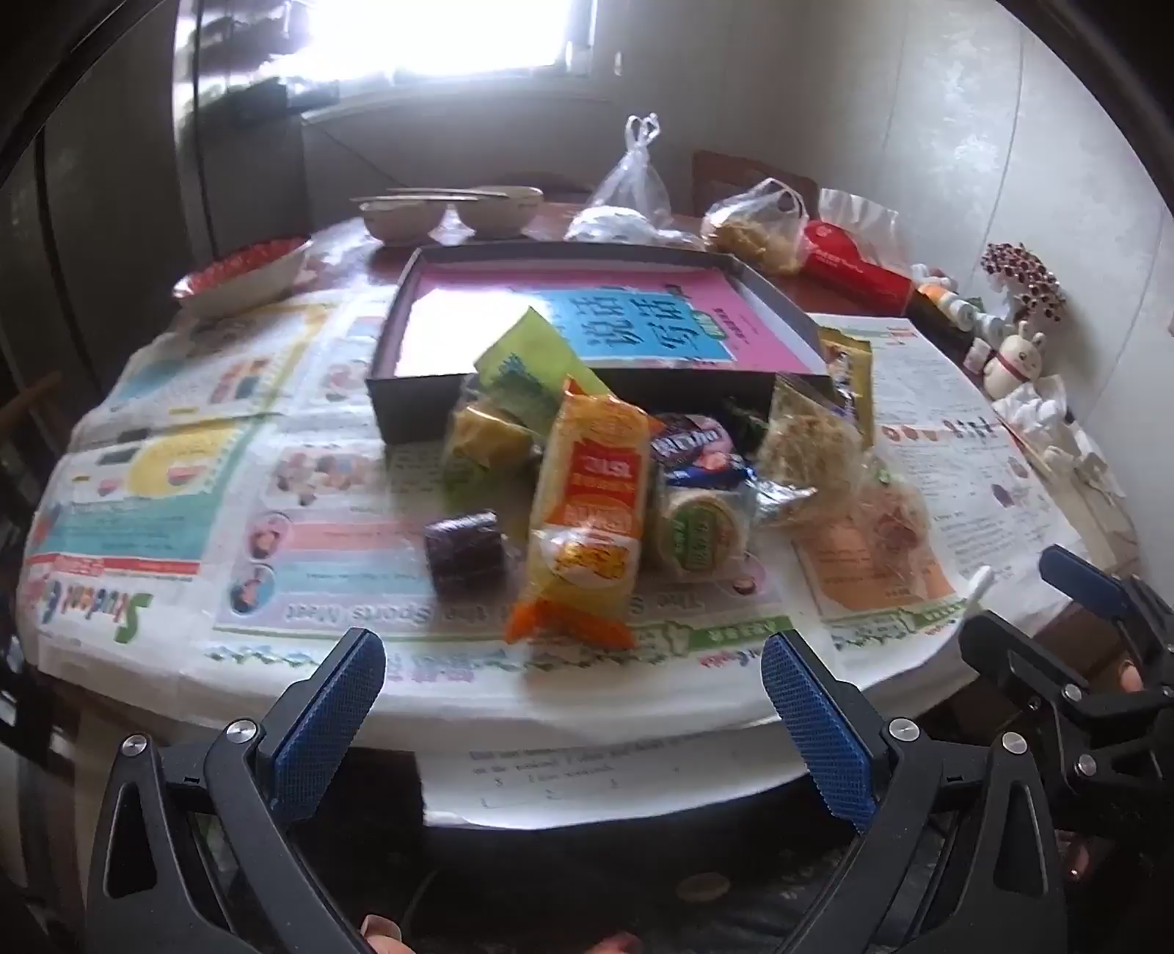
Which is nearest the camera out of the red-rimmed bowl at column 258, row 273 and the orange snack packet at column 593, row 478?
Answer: orange snack packet
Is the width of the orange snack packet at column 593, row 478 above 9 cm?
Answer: Nope.
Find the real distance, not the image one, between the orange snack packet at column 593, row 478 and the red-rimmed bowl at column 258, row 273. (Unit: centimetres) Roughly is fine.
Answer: 40
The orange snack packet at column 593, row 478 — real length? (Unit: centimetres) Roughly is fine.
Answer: 9
